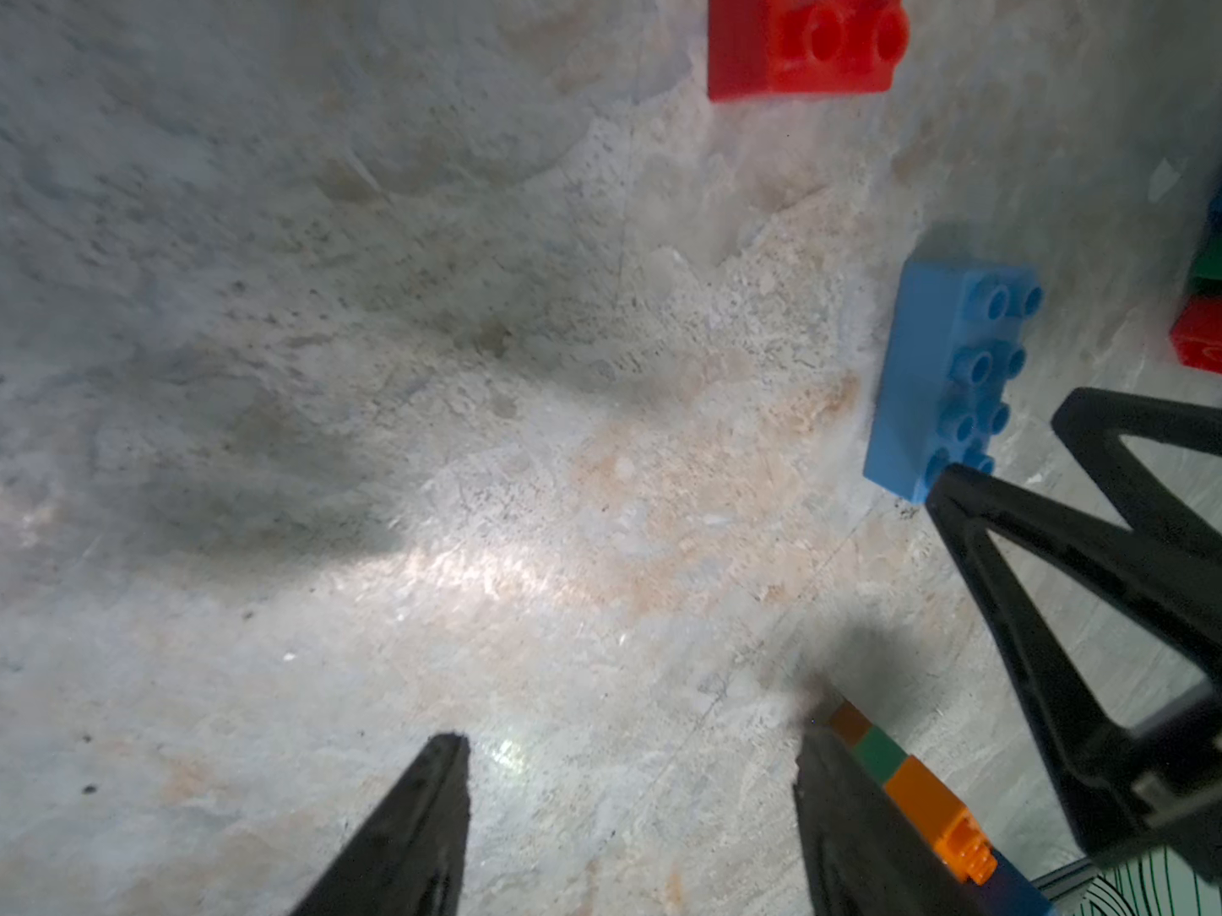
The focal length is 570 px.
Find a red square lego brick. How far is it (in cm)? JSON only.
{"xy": [808, 22], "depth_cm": 9.6}
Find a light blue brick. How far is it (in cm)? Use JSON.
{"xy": [955, 355], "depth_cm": 15.4}
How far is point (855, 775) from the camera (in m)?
0.080
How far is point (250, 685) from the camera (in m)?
0.113
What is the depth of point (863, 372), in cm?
16.7
